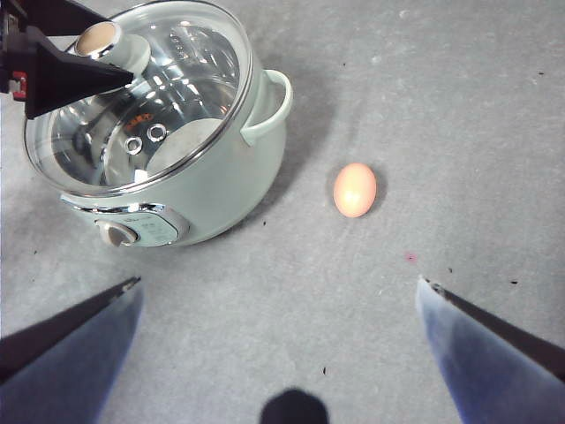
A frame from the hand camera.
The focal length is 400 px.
Q: To grasp the egg at (356, 181), what opening width is needed? Tell me briefly.
A: Around 4.2 centimeters, I'd say.
